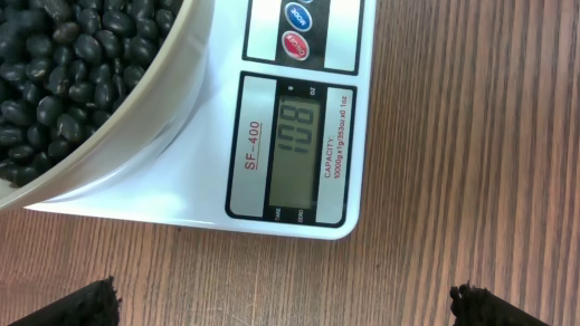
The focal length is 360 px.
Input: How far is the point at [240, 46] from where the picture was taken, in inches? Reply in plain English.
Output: About 6.7in.
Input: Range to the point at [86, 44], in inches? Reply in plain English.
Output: That's 5.4in.
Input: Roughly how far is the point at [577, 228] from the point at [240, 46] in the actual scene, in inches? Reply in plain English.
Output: Somewhere around 7.5in.
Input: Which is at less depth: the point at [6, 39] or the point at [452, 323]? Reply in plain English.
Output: The point at [6, 39] is closer to the camera.
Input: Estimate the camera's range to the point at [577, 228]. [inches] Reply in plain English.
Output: 7.0in, roughly.
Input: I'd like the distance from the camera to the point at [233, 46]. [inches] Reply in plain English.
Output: Somewhere near 6.6in.
